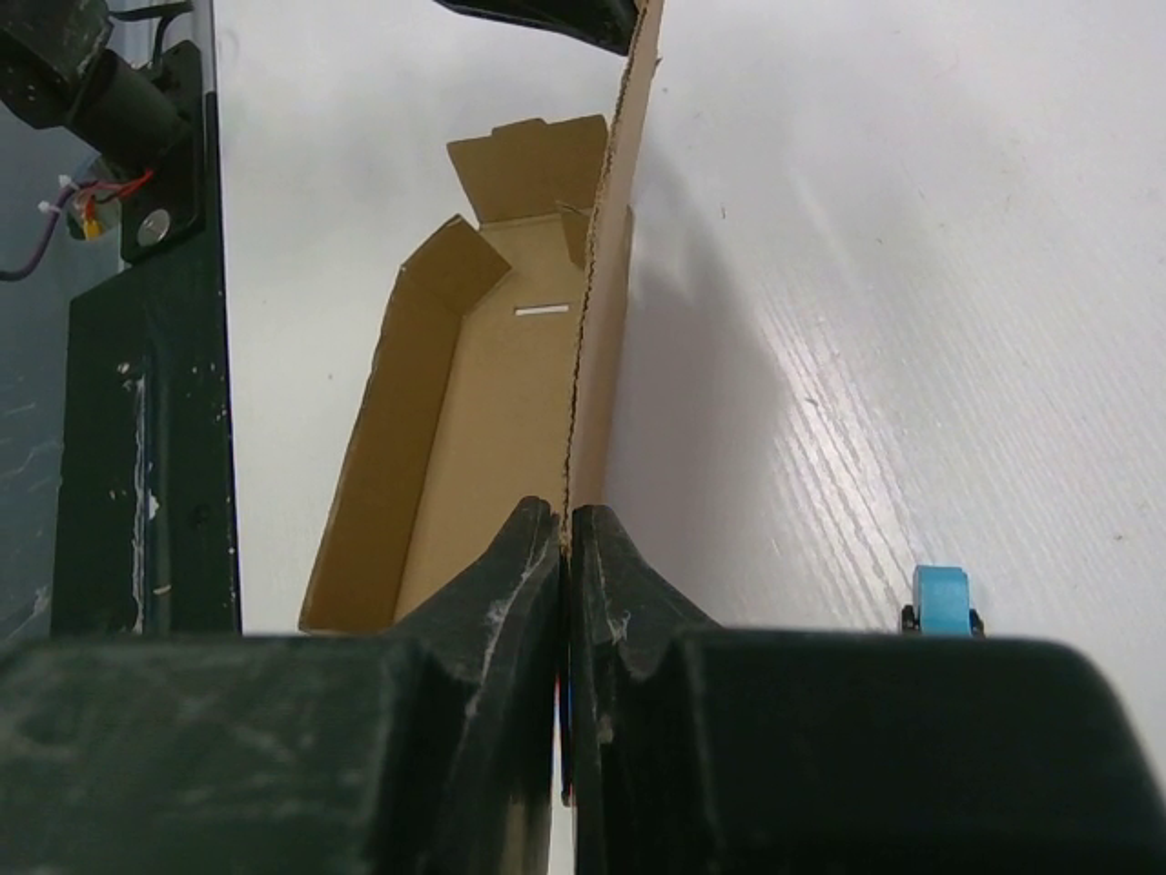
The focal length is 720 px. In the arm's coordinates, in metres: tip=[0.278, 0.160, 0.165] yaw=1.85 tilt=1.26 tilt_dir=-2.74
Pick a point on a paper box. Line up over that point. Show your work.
Paper box: at (490, 438)
Going straight down, the gripper lands at: (704, 610)
Gap right in the image ≈ -0.095 m
Gap up in the image ≈ 0.080 m
Image right, in the arm's axes = (cos(yaw), sin(yaw)) = (cos(1.85), sin(1.85)) = (-0.276, 0.961)
Image up, in the arm's axes = (-sin(yaw), cos(yaw)) = (-0.961, -0.276)
Move = gap right * image right + gap up * image up = -0.095 * (-0.276, 0.961) + 0.080 * (-0.961, -0.276) = (-0.051, -0.113) m
Target = tip + move = (0.278, 0.160) + (-0.051, -0.113) = (0.227, 0.047) m
Length of the move = sqrt((-0.051)^2 + (-0.113)^2) = 0.124 m
Already lined up (within 0.02 m)? 0.124 >= 0.02, so no
